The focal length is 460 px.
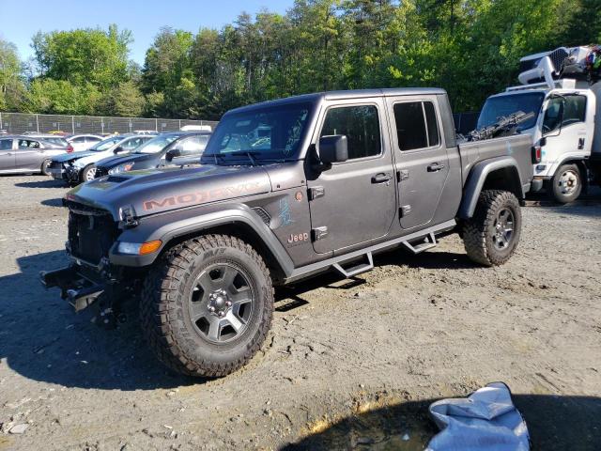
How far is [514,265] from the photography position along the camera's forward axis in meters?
5.59

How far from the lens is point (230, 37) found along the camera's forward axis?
7350 centimetres

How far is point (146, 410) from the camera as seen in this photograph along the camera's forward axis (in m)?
2.93

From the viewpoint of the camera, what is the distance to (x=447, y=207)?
4.96 m

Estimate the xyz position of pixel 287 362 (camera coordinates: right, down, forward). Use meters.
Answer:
(-0.10, 1.04, 3.47)

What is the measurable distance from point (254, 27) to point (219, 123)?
238 feet

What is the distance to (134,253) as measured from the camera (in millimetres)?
2947

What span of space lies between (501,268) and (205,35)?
83120 mm

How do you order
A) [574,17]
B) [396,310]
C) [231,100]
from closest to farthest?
[396,310], [574,17], [231,100]

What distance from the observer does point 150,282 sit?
304cm

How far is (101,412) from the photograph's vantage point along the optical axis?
2910mm

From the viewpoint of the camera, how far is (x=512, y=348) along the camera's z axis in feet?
11.6

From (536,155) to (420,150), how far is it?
5.99m

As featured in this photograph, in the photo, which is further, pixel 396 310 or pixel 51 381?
pixel 396 310

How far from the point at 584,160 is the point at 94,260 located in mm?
10533

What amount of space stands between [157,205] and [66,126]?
4666 cm

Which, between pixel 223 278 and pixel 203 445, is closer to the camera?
pixel 203 445

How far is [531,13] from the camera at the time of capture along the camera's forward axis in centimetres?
3100

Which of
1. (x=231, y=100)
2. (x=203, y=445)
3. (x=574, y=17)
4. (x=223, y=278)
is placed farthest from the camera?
(x=231, y=100)

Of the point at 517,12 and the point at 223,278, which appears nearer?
the point at 223,278

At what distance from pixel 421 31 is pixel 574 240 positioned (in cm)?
4236

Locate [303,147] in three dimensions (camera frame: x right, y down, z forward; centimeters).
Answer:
(3, -65, 381)

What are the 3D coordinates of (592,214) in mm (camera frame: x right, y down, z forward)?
(5617, -208, 8805)
